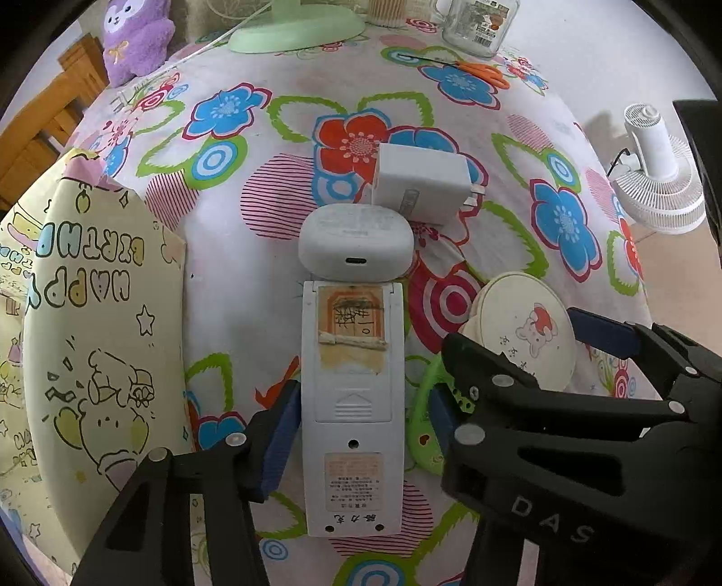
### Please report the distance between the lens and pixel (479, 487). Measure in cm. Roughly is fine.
6 cm

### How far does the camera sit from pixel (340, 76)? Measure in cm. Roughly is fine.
18 cm

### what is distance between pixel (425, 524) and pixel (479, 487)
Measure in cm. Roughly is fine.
9 cm

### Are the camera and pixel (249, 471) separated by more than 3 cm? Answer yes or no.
yes

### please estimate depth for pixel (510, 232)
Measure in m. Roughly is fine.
0.15 m

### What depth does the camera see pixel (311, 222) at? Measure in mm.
121 mm

